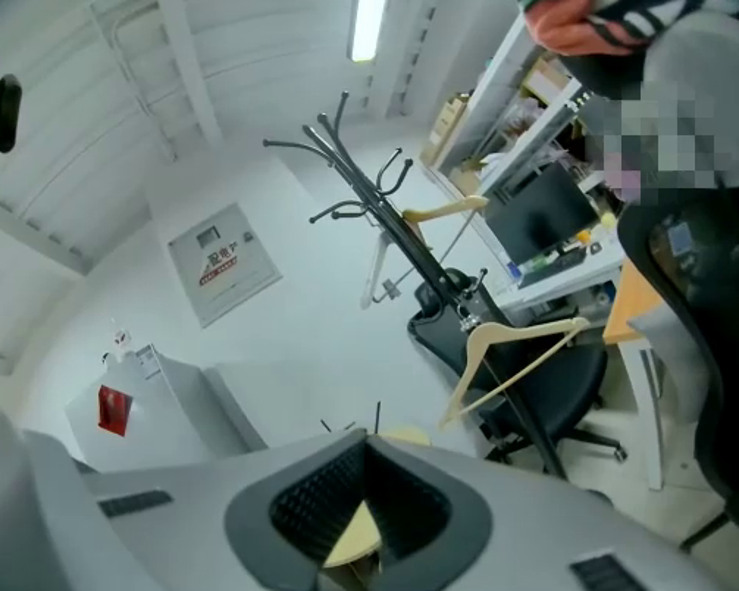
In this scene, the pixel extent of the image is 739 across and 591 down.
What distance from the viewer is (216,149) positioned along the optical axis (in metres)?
1.274

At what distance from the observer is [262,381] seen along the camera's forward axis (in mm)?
912

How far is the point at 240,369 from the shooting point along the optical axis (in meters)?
0.907

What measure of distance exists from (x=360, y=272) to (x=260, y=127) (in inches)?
61.26

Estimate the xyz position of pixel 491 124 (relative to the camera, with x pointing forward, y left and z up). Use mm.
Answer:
(1541, -1057, 1499)

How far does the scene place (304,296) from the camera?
42.43 inches

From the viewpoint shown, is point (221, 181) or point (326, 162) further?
point (326, 162)

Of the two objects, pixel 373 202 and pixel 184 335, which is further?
pixel 184 335

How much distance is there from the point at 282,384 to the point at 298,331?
0.859 feet

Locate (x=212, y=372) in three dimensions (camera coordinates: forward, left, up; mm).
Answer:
(940, 807, -386)

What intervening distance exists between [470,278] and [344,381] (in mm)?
867

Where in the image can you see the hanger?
(526,352)

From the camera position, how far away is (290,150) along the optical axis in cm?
159.2

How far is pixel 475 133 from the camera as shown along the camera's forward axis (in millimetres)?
1527

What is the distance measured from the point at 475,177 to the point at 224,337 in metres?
1.972

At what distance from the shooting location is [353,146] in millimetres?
1784

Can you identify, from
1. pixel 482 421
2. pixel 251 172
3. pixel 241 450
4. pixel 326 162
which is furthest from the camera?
pixel 326 162

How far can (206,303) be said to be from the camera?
962mm
